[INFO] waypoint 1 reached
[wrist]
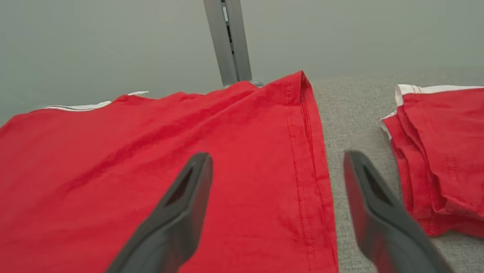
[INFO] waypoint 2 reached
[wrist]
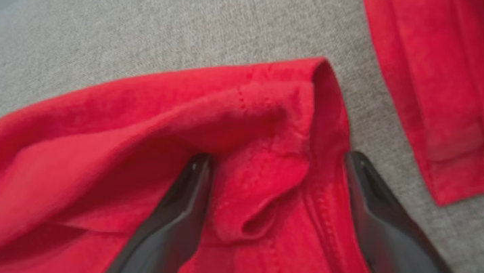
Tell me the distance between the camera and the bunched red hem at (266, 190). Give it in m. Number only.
0.092
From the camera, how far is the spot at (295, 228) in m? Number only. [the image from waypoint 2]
0.090
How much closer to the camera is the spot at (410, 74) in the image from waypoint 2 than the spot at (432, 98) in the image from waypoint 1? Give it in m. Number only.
0.212
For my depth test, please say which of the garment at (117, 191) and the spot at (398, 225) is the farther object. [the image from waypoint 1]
garment at (117, 191)
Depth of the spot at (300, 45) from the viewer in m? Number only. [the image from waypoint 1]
0.638
